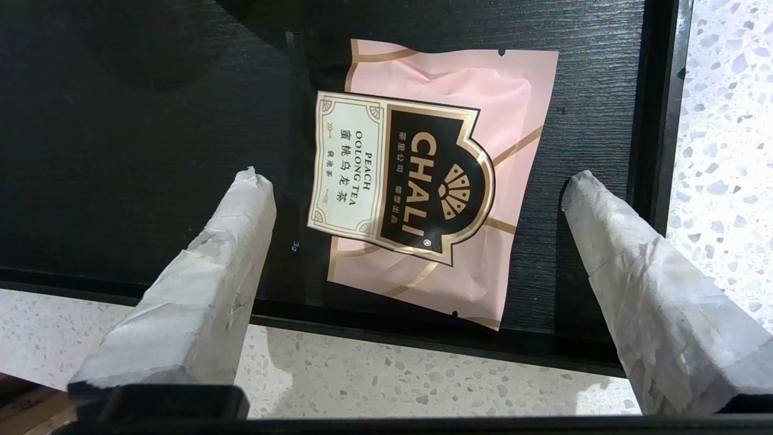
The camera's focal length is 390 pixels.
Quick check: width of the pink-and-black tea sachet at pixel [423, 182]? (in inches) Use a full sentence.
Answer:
A gripper closing on the pink-and-black tea sachet at pixel [423, 182] needs an opening of about 3.4 in.
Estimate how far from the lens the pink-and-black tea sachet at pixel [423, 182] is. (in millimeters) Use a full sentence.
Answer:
The range from the camera to the pink-and-black tea sachet at pixel [423, 182] is 129 mm.
